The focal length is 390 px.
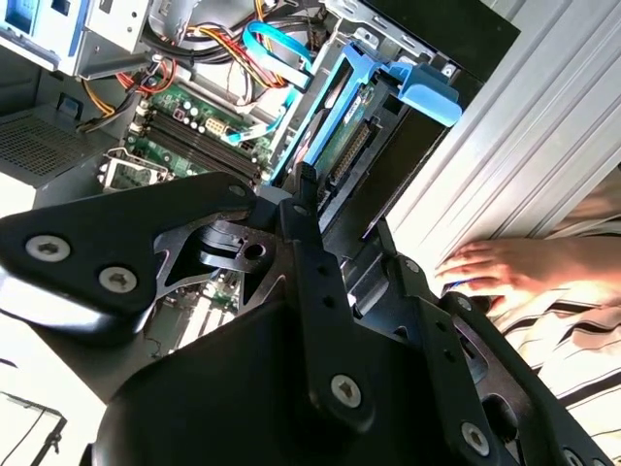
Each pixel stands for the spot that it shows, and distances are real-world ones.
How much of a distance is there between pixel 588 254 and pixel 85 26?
0.588 metres

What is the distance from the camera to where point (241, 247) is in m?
0.114

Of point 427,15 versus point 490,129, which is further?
point 490,129

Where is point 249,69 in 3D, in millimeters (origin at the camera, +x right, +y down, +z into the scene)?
(-53, -145, 344)

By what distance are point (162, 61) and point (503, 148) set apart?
0.388 meters

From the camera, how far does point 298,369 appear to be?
69mm

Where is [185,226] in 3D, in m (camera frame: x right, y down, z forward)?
(-0.029, -0.001, 0.090)

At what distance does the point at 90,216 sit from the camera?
0.078 m

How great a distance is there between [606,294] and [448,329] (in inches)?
23.02

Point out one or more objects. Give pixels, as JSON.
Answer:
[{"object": "disk", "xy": [342, 131]}]

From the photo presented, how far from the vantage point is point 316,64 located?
27.6cm

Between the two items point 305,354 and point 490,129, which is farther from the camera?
point 490,129

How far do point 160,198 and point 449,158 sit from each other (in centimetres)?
42.5

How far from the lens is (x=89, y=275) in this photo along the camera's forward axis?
0.067 metres

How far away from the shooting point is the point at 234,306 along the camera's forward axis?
548 mm

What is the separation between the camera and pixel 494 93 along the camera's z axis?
422mm

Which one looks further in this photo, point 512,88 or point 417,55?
point 512,88

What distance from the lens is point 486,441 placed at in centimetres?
7.0
